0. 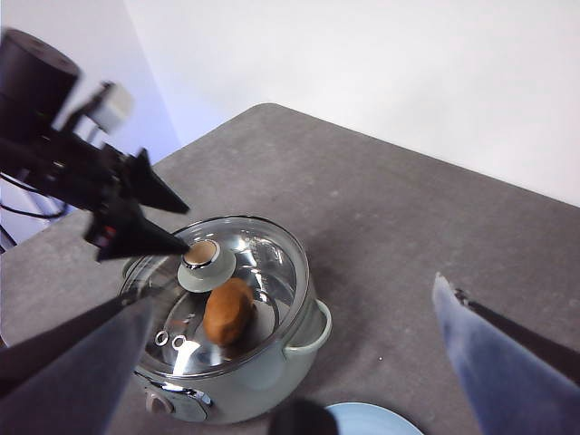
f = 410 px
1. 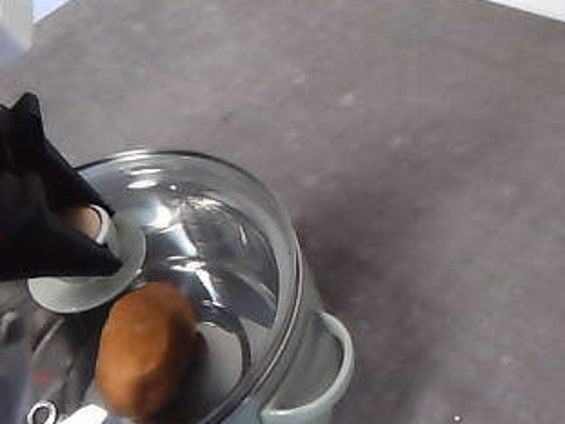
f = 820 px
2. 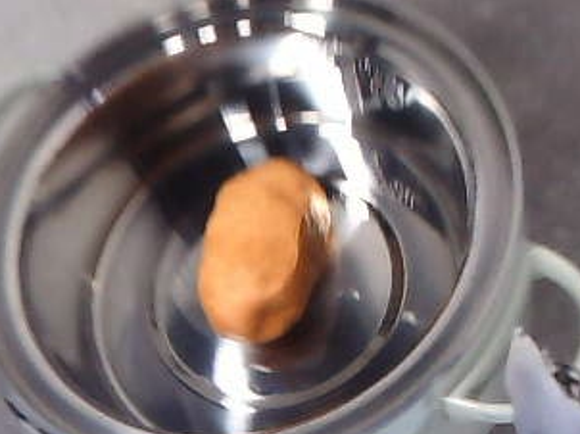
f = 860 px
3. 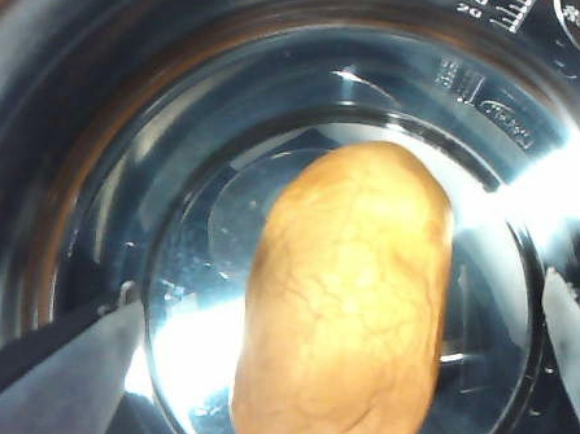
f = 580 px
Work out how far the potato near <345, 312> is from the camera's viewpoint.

The distance from the camera to the potato near <345, 312> is 12.7 centimeters.

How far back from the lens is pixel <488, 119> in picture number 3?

Pixel <488, 119> in picture number 3 has a depth from the camera of 16.6 centimeters.

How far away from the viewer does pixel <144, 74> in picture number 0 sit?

In camera coordinates, pixel <144, 74> in picture number 0 has a depth of 142.7 centimeters.

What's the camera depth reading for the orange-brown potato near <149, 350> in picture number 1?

The camera depth at the orange-brown potato near <149, 350> in picture number 1 is 51.7 centimeters.

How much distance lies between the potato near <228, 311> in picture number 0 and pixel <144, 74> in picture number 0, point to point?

The vector from the potato near <228, 311> in picture number 0 to pixel <144, 74> in picture number 0 has a length of 118.5 centimeters.

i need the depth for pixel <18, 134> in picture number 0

The distance from the camera to pixel <18, 134> in picture number 0 is 33.1 centimeters.

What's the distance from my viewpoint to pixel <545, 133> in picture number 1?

Measured from the camera, pixel <545, 133> in picture number 1 is 71.0 centimeters away.

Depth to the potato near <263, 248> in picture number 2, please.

The camera sees the potato near <263, 248> in picture number 2 at a depth of 38.5 centimeters.

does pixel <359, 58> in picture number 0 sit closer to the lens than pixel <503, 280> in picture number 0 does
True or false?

false

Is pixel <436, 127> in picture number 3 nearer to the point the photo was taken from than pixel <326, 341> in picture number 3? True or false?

false

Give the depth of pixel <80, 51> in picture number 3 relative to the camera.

Along the camera's viewing axis, pixel <80, 51> in picture number 3 is 13.1 centimeters out.

